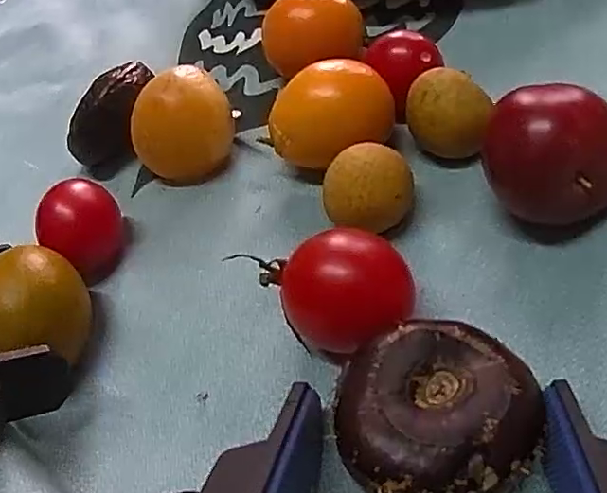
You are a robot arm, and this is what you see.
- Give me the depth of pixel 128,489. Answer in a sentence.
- The depth is 0.133 m.
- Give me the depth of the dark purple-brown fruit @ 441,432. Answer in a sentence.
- The depth is 0.102 m.
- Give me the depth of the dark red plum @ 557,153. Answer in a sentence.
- The depth is 0.131 m.
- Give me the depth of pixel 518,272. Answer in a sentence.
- The depth is 0.143 m.
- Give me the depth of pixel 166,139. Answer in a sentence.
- The depth is 0.190 m.
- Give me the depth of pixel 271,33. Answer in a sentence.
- The depth is 0.214 m.
